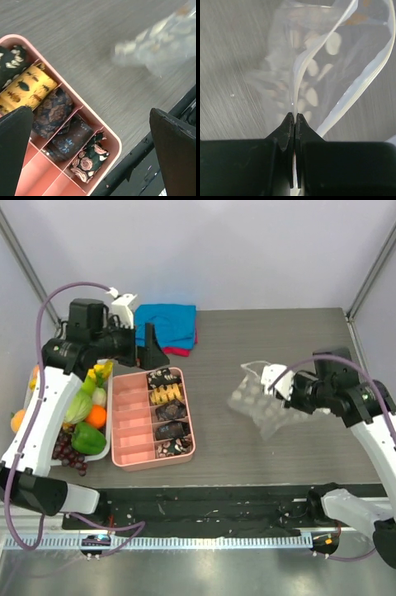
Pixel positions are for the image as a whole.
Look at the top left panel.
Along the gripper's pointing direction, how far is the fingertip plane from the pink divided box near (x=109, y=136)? 102 millimetres
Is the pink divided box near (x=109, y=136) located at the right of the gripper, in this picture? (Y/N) Y
